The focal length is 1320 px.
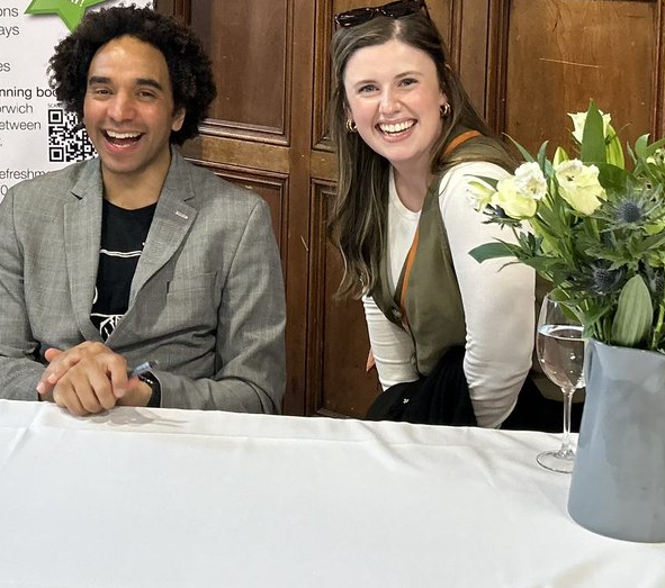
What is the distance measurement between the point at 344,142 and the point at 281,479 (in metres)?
1.00

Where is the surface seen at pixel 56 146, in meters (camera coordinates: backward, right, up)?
(-3.57, -0.76, 0.40)

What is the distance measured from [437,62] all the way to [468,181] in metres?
0.92

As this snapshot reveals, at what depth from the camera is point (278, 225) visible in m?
3.81

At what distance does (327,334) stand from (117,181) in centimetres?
159

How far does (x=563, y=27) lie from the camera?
3230 mm

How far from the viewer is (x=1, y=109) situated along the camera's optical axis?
3.56m

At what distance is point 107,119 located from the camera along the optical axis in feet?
7.23

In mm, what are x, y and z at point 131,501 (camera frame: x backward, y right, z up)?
(-1465, -223, -229)

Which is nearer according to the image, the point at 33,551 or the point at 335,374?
the point at 33,551

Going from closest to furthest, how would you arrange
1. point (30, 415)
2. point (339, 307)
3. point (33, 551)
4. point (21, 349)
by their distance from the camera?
1. point (33, 551)
2. point (30, 415)
3. point (21, 349)
4. point (339, 307)

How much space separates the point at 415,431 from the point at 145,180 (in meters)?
0.78

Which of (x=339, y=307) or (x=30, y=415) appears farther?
(x=339, y=307)

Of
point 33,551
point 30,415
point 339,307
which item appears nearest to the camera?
point 33,551

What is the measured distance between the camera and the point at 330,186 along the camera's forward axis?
3647 millimetres

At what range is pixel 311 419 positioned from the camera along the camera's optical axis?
5.73 feet

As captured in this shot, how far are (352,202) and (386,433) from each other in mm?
789

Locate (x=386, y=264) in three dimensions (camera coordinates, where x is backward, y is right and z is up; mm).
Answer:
(-2367, 95, 53)

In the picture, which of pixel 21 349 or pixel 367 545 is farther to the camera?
pixel 21 349

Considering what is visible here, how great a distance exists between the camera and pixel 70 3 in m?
3.50

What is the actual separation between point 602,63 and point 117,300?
59.5 inches

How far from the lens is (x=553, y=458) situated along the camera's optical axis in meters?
1.64

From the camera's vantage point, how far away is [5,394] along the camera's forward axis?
2025 mm
